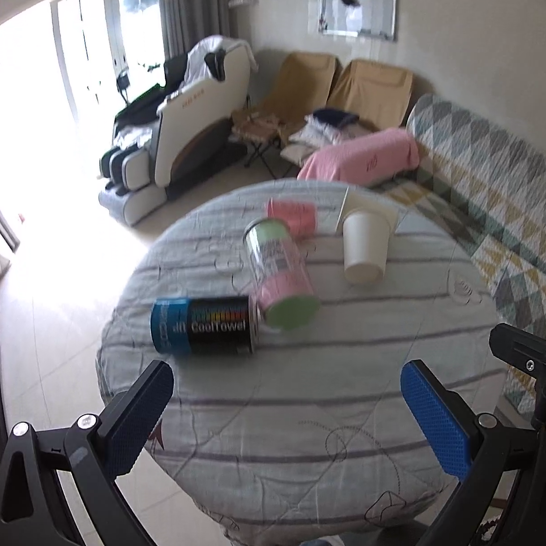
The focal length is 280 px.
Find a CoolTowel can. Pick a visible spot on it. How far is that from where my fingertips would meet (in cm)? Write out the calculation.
Where the fingertips would meet: pixel (284, 354), depth: about 13.1 cm
CoolTowel can: pixel (210, 324), depth: about 26.6 cm
Ahead = object depth - fingertip depth = 26.6 - 13.1 = 13.5 cm
Right of the fingertips: about -7.4 cm
Down from the fingertips: about 0.7 cm
Total distance = sqrt(ahead^2 + right^2 + down^2) = sqrt(13.5^2 + (-7.4)^2 + 0.7^2) = 15.4 cm
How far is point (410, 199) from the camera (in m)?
1.079
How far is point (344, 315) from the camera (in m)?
0.337
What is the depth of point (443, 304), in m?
0.339
